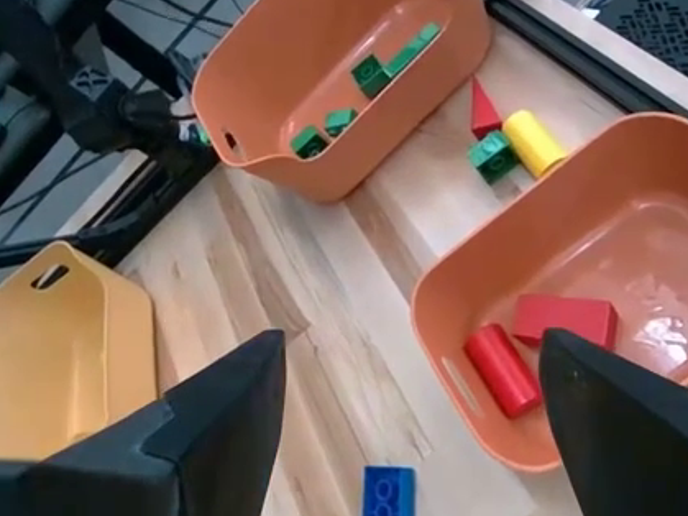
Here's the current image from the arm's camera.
Pushing the red block at x=583, y=316 leftward: does that bring it nearer the image centre?
yes
Would the left-right distance between the red block at x=583, y=316 and the blue block at x=389, y=480 start shrinking if the red block at x=583, y=316 rolled toward the left of the picture?
yes
A tool is carried from the yellow block at x=539, y=152 straight over to the blue block at x=389, y=480. Does it head right or left in the picture?
left
